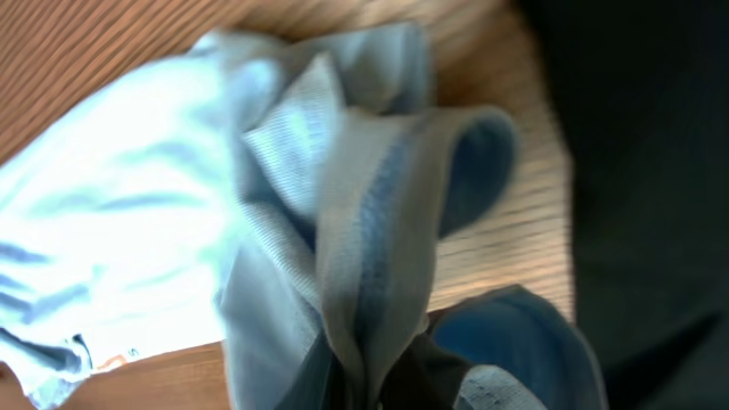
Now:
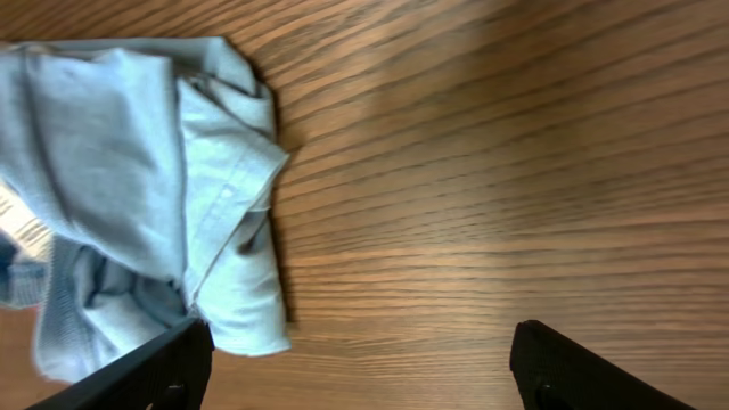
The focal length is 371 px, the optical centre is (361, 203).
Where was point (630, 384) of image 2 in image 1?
on the gripper
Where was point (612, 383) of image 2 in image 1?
on the gripper
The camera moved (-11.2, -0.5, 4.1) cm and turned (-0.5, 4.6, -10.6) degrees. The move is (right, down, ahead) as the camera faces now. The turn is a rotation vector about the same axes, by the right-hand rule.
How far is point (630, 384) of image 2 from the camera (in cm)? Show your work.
In image 1: it moves with the camera, so can't triangulate
Estimated depth ≈ 6.1 cm
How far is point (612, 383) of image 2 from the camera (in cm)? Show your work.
In image 1: it moves with the camera, so can't triangulate
Estimated depth ≈ 6.1 cm
